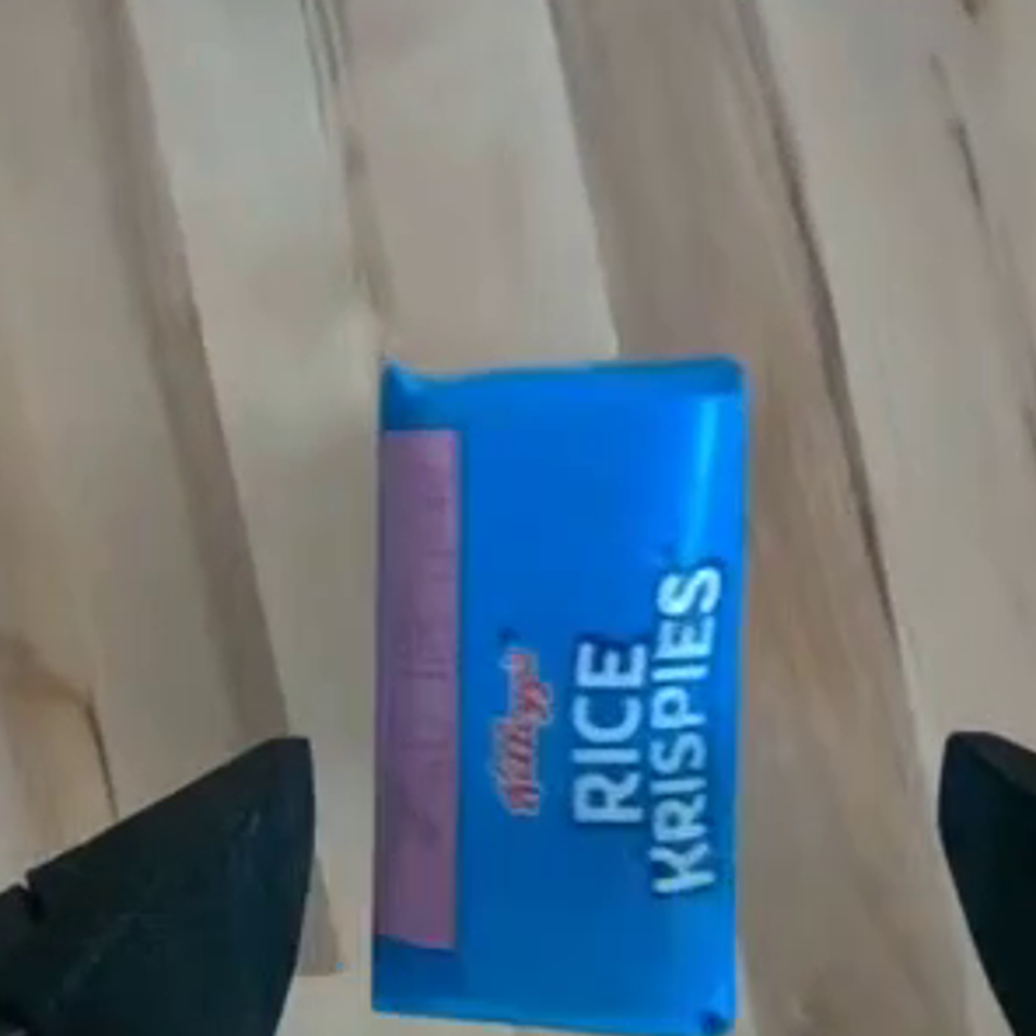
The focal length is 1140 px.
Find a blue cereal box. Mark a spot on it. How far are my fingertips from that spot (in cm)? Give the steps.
Where the fingertips would meet: at (643, 779), depth ≈ 10.9 cm
Blue cereal box: at (558, 687), depth ≈ 11.5 cm
Forward = object depth − fingertip depth = 11.5 − 10.9 = 0.6 cm
Right of the fingertips ≈ -0.8 cm
Down from the fingertips ≈ -0.8 cm
Total distance = √(forward² + right² + down²) = √(0.6² + (-0.8)² + (-0.8)²) = 1.3 cm
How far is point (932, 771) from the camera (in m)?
0.24
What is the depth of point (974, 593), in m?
0.23
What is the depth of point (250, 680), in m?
0.26
